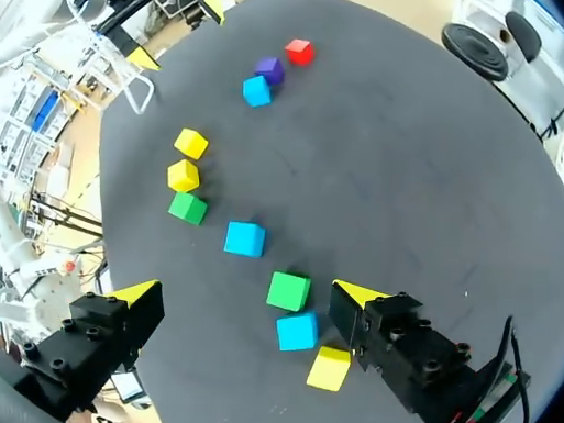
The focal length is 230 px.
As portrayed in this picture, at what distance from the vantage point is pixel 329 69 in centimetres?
29.0

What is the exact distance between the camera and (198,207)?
0.859 ft

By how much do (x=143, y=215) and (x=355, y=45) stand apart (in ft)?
1.422

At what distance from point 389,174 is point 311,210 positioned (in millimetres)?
94

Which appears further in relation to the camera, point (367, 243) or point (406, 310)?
point (367, 243)

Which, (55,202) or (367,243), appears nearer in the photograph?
(367,243)

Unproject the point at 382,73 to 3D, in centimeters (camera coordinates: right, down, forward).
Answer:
(14.7, -19.1, 26.3)

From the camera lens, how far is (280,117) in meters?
0.288

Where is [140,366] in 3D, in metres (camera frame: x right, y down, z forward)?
(-0.196, 0.232, 0.235)

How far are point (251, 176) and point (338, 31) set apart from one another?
1.022ft

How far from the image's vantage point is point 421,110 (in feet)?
0.766

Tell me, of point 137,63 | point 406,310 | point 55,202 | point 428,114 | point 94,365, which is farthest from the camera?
point 55,202

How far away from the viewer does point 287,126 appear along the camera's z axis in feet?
0.919

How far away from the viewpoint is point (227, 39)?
39.5 cm

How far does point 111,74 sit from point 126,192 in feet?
11.695

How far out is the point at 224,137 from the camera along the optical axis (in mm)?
304

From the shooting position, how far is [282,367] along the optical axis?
0.198m

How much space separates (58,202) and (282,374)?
10.663 ft

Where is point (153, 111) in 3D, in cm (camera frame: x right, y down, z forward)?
(-25.6, -20.4, 38.6)

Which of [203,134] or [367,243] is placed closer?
[367,243]

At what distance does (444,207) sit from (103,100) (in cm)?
361.3

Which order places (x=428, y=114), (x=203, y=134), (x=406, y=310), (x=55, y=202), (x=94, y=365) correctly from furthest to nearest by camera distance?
(x=55, y=202) → (x=203, y=134) → (x=428, y=114) → (x=406, y=310) → (x=94, y=365)

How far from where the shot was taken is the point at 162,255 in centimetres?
27.8
